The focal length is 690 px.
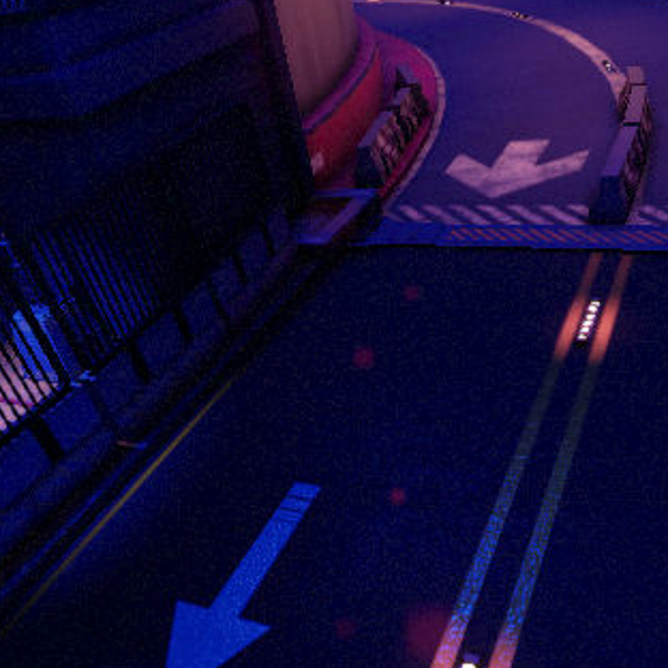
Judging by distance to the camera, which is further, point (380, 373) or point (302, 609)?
point (380, 373)

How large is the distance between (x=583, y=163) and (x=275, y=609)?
11.9 metres

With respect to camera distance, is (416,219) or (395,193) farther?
(395,193)

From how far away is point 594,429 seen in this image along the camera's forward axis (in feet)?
25.4

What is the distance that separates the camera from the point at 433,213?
14116 mm

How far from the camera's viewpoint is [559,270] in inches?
437

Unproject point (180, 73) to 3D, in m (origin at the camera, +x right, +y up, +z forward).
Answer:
(-2.24, 3.79, 11.23)

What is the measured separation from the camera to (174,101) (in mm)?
11122

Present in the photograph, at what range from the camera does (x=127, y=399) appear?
9201 mm

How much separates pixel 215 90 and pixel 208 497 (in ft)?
22.7

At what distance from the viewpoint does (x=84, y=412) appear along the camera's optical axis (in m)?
8.70

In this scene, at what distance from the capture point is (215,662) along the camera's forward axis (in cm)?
614

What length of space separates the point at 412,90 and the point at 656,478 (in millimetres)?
14388

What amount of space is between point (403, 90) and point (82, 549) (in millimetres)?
14343

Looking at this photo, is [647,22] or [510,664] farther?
[647,22]

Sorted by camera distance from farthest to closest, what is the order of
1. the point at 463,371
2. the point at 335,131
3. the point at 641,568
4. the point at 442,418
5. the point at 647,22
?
1. the point at 647,22
2. the point at 335,131
3. the point at 463,371
4. the point at 442,418
5. the point at 641,568

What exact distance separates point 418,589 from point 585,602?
5.14ft

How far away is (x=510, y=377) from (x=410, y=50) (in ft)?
68.6

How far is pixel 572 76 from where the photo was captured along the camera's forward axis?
67.1 feet

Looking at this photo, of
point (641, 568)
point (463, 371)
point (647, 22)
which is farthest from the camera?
point (647, 22)

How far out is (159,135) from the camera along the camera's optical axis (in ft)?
35.6

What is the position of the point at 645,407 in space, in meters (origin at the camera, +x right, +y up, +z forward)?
(3.74, -0.90, 7.89)

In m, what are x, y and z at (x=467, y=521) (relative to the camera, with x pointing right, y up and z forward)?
(1.43, -2.00, 6.96)
